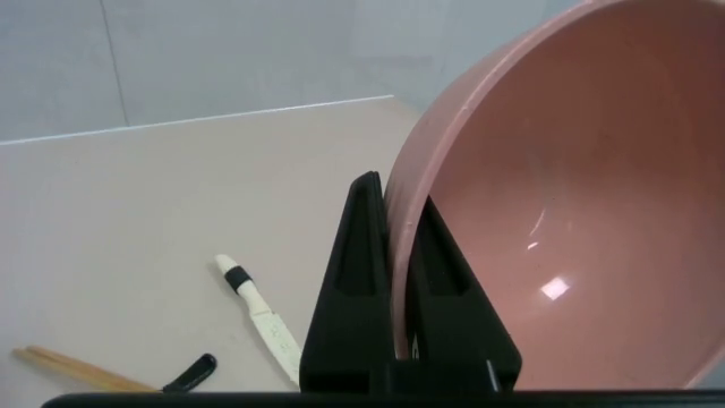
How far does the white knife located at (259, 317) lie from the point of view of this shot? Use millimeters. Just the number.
388

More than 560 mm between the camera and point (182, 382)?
No

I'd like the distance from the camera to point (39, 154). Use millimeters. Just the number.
542

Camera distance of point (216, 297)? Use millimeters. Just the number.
409

